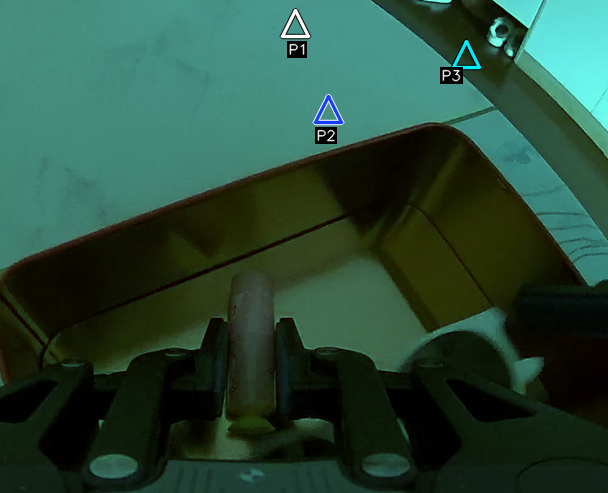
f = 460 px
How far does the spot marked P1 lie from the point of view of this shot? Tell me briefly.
The camera is 31.1 centimetres from the spot marked P1.
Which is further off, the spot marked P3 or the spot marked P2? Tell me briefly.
The spot marked P3 is further.
